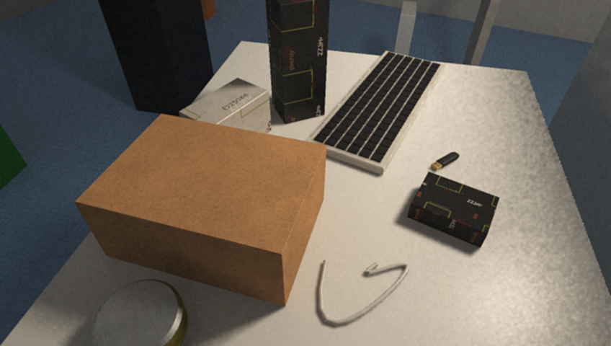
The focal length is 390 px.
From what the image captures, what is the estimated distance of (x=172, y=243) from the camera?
0.40 meters

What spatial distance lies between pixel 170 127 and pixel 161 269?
0.574 ft

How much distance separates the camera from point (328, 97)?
72.4 cm

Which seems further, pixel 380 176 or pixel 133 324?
pixel 380 176

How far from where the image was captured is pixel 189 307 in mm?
421

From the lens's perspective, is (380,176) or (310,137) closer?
(380,176)

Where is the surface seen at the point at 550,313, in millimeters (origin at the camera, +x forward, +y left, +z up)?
(417, -263, -151)

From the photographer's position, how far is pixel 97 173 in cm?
189.5

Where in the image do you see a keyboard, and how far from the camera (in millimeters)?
(379,112), 661 millimeters

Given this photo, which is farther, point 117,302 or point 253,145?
point 253,145

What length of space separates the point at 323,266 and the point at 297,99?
0.30 metres

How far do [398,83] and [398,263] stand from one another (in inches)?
15.40

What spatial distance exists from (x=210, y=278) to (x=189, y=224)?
0.08 meters

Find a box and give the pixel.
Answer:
(454, 208)

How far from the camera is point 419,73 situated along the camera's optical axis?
0.76 metres

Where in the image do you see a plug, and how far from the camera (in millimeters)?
(445, 161), 583 millimeters

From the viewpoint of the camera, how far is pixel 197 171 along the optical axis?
435 millimetres

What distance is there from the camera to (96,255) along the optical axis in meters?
0.47

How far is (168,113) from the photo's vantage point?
2.24 m

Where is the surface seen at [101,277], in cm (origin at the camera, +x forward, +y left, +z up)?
(44.7, 23.5, -12.1)
